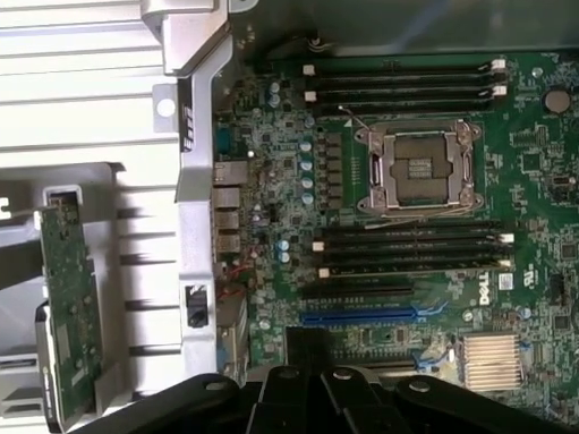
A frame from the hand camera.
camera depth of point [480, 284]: 14 inches
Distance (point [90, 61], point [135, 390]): 11 inches
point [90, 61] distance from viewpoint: 14 inches
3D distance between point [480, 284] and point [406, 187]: 4 inches
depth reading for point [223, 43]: 9 inches
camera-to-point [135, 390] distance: 15 inches
